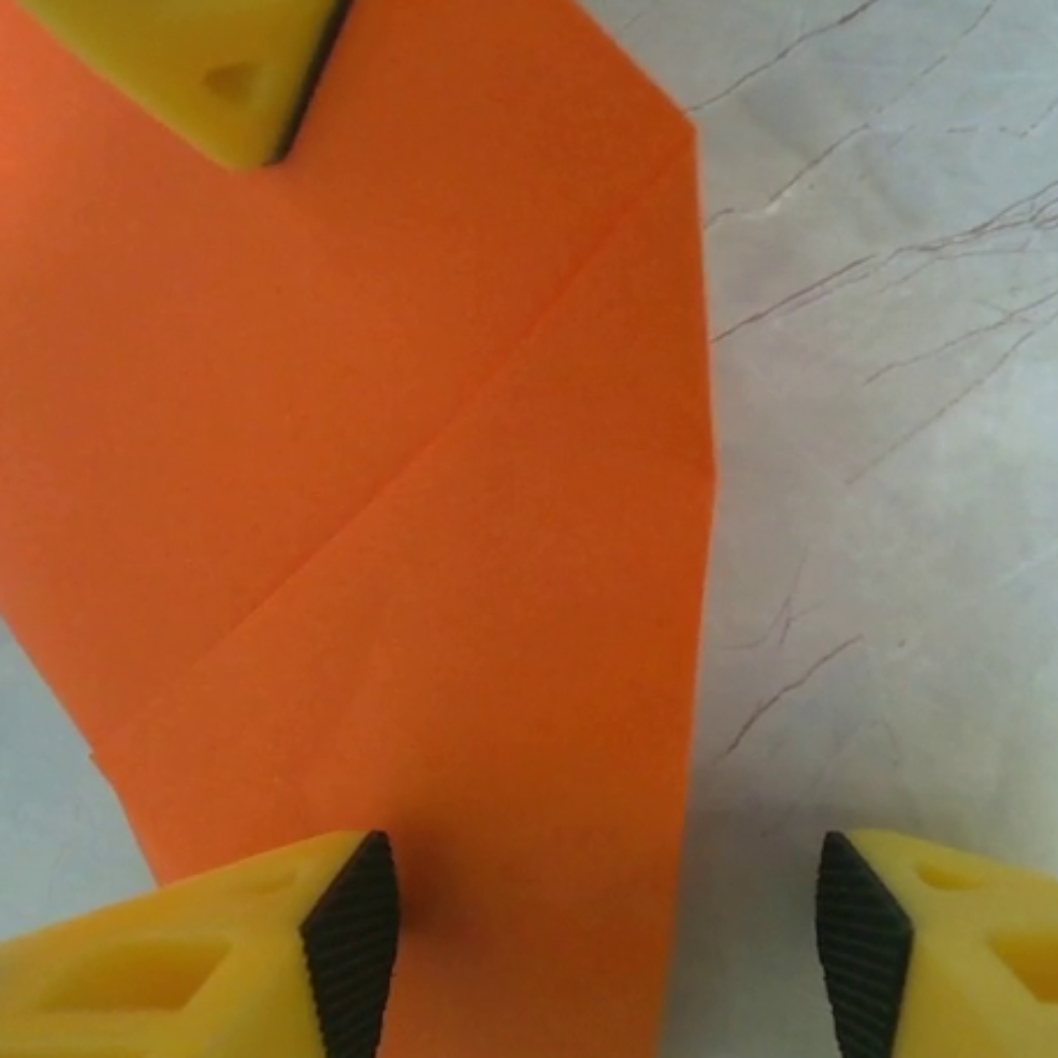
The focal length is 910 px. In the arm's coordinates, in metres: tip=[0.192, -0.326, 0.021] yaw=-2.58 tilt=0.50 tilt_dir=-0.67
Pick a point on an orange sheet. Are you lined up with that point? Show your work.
Orange sheet: pixel (319, 451)
Spot straight below the gripper: (612, 862)
Offset right in the image ≈ -0.033 m
Offset up in the image ≈ 0.045 m
Image right, in the arm's axes = (cos(yaw), sin(yaw)) = (cos(-2.58), sin(-2.58)) = (-0.846, -0.533)
Image up, in the arm's axes = (-sin(yaw), cos(yaw)) = (0.533, -0.846)
Move = offset right × image right + offset up × image up = -0.033 × (-0.846, -0.533) + 0.045 × (0.533, -0.846) = (0.052, -0.020) m
Target = tip + move = (0.192, -0.326) + (0.052, -0.020) = (0.244, -0.346) m
Length of the move = √(0.052² + (-0.020)²) = 0.056 m
Lined up (within 0.02 m)? 0.056 ≥ 0.02, so no
